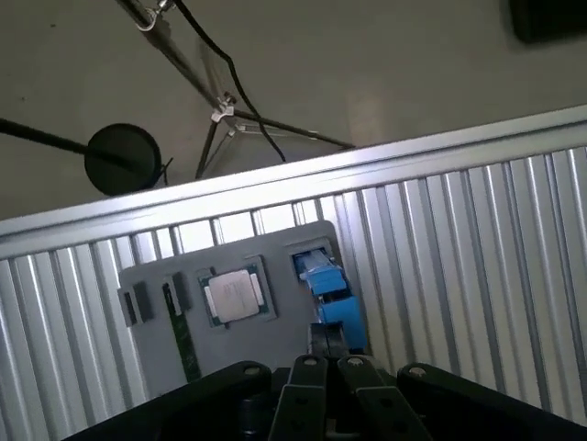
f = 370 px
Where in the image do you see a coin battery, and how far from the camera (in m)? The camera can't see the coin battery from here.
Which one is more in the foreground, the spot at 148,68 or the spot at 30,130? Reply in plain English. The spot at 30,130 is closer to the camera.
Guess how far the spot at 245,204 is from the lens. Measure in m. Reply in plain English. Estimated at 0.34 m.
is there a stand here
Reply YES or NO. YES
